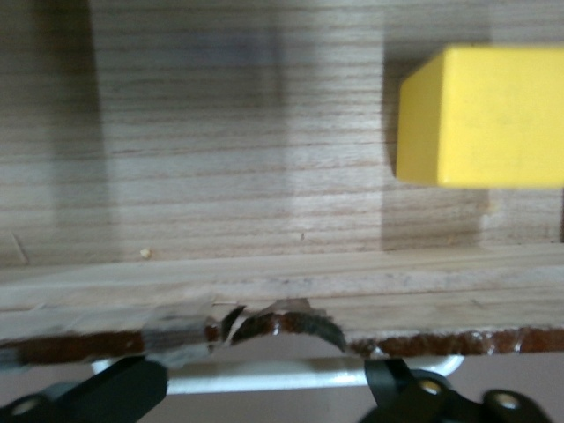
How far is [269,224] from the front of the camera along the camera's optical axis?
0.18 m

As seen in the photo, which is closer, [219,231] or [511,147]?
[511,147]

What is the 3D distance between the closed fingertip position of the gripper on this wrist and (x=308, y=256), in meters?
0.05

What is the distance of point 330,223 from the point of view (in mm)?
177

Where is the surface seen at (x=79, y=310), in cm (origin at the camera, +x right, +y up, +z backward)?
(-6.8, -3.2, -11.3)

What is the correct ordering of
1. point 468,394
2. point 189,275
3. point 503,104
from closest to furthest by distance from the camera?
1. point 503,104
2. point 189,275
3. point 468,394

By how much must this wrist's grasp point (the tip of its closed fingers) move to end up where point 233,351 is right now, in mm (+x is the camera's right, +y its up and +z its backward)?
(-16, -7, -8)

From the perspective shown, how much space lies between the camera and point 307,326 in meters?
0.10

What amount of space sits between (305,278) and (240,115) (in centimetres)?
8.7

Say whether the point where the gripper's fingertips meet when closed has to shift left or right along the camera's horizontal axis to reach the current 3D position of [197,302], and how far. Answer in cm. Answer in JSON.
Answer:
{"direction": "left", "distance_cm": 1.9}

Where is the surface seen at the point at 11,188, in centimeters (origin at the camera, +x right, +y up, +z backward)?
(-13.8, 1.4, -17.1)

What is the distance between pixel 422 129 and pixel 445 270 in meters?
0.06

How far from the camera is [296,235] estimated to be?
17.7cm

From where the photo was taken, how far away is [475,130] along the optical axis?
0.410ft

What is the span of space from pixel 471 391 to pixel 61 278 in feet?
1.07

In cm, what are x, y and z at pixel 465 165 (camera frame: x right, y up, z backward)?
(6.7, 1.9, -12.6)

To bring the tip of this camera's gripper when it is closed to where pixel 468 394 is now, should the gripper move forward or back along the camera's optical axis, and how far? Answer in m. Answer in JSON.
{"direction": "forward", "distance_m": 0.133}

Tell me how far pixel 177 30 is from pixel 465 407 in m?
0.19

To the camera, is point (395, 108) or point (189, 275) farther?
point (395, 108)

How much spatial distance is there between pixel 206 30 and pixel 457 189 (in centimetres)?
14.8

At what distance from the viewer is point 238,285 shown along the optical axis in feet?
0.42

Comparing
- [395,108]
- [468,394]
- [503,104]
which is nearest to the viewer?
[503,104]

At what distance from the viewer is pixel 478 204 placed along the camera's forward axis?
0.18 m

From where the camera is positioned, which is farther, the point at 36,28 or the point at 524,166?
the point at 36,28

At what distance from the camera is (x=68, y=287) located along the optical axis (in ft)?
0.45

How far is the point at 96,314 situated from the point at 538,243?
20.9 cm

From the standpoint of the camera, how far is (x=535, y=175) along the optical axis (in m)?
0.12
